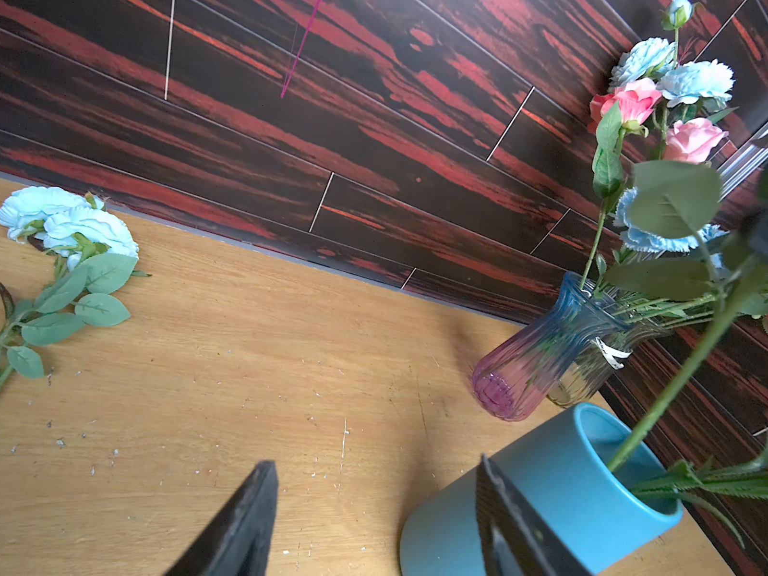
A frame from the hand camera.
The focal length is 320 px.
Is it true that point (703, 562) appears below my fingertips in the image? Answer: Yes.
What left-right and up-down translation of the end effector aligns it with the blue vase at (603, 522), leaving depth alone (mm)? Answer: Needs 131 mm right and 102 mm down to point at the blue vase at (603, 522).
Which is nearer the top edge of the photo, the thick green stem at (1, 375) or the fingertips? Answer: The thick green stem at (1, 375) is closer to the top edge than the fingertips.
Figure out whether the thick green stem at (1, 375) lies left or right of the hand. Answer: From what I can see, left.
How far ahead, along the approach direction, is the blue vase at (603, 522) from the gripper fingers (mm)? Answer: Roughly 44 mm.
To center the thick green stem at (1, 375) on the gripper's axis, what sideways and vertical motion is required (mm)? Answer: The in-plane displacement from the gripper axis to the thick green stem at (1, 375) amounts to 294 mm left and 83 mm down.
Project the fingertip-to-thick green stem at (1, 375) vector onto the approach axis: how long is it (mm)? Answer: About 139 mm along the axis.
